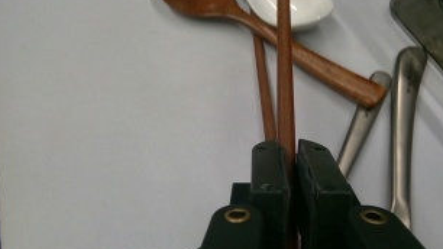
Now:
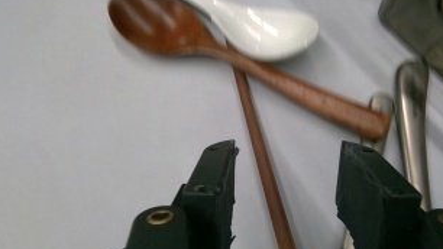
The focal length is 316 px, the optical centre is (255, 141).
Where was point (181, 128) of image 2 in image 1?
[200, 78]
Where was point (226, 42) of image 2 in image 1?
[250, 11]
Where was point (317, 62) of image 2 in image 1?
[327, 38]
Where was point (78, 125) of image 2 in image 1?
[112, 65]
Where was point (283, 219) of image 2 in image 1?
hidden
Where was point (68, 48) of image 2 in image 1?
[112, 3]
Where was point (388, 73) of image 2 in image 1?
[391, 55]
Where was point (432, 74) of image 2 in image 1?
[429, 61]
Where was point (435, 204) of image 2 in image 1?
[414, 168]
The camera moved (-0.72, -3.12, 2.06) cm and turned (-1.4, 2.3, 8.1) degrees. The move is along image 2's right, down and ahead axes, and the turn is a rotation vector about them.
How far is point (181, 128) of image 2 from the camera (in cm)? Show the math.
In image 1: (200, 78)
Lens distortion: small
Corrected for the turn = (200, 78) rotated by (1.4, -2.3, -8.1) degrees = (178, 79)
Parallax in y = 79 - 128 = -49 px
Pixels from centre = 79 - 141 = -62 px
Depth = (focal length * move down - pixels from centre * move ahead) / parallax = (316 * (-3.12) - (-62) * 2.06) / (-49) = (-985.92 - (-127.72)) / (-49) = -858.2 / (-49) = 17.5 cm
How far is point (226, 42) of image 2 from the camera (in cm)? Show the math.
In image 1: (250, 11)
Lens distortion: small
Corrected for the turn = (250, 11) rotated by (1.4, -2.3, -8.1) degrees = (218, 4)
Parallax in y = 4 - 42 = -38 px
Pixels from centre = 4 - 141 = -137 px
Depth = (focal length * move down - pixels from centre * move ahead) / parallax = (316 * (-3.12) - (-137) * 2.06) / (-38) = (-985.92 - (-282.22)) / (-38) = -703.7 / (-38) = 18.5 cm
